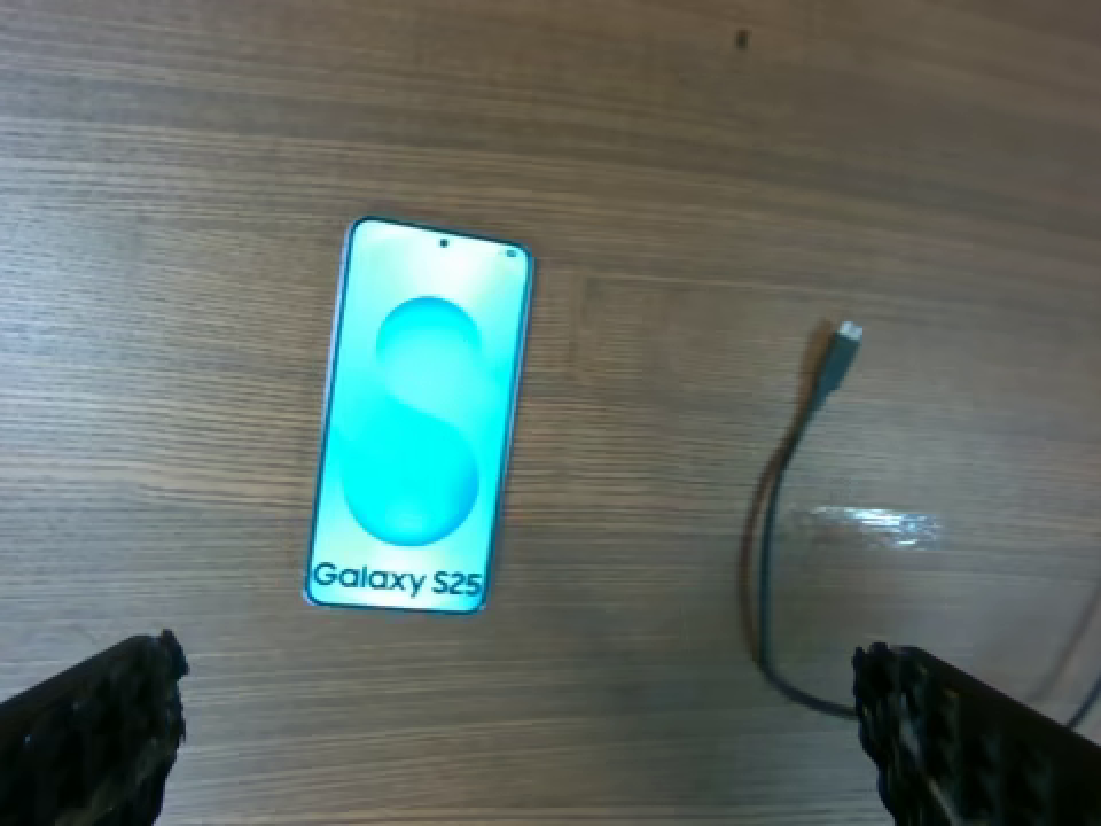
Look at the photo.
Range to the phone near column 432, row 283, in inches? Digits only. 10.9
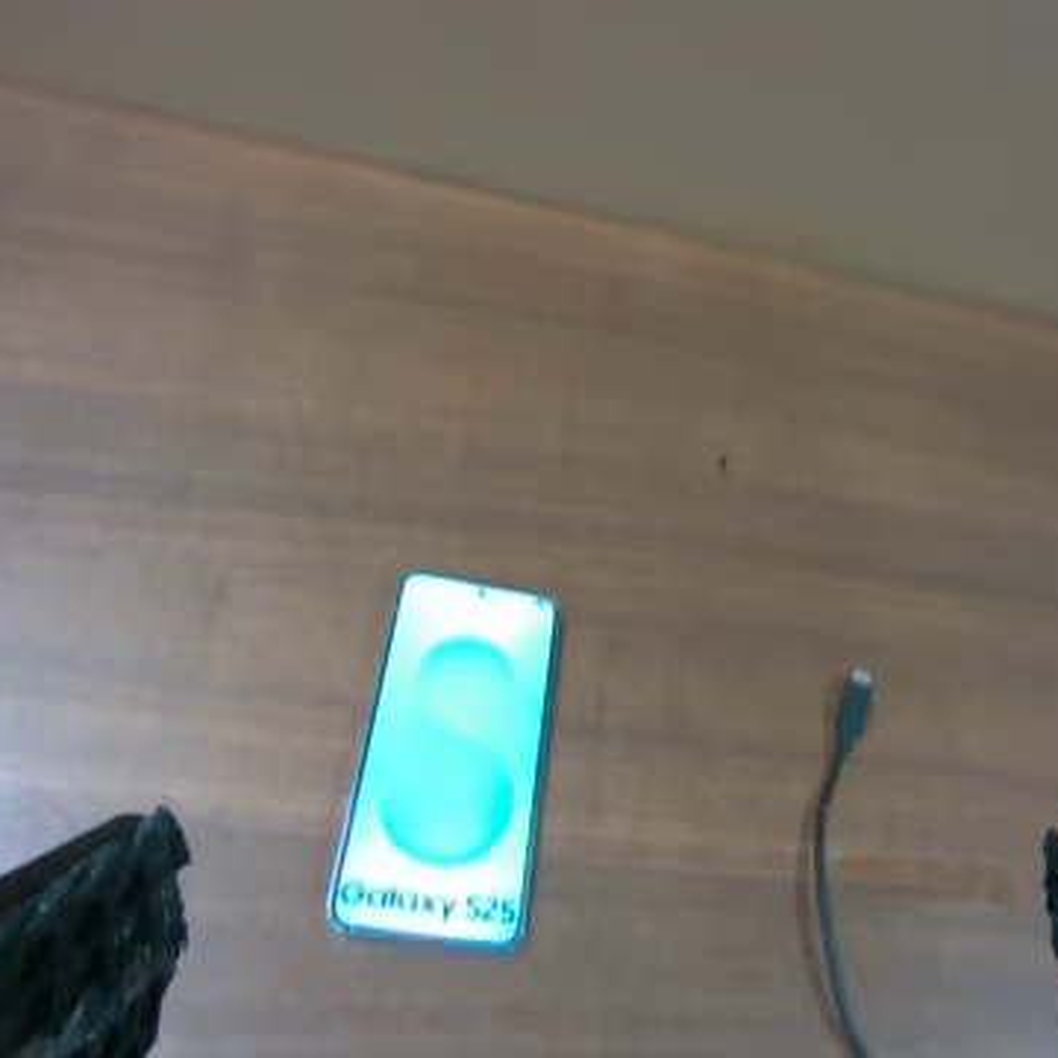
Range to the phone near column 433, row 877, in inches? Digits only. 13.7
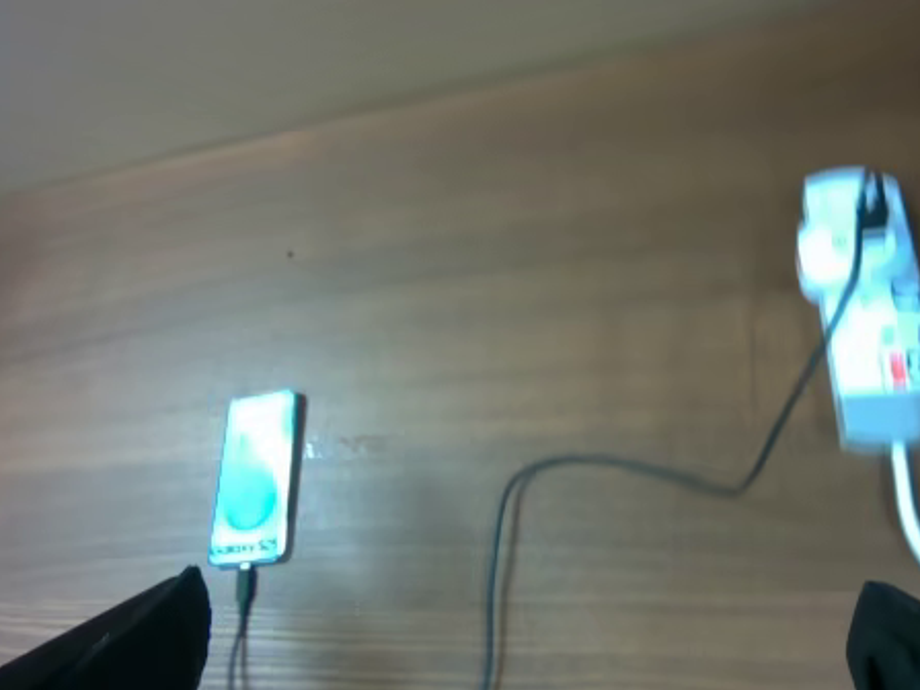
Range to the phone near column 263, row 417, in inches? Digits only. 22.8
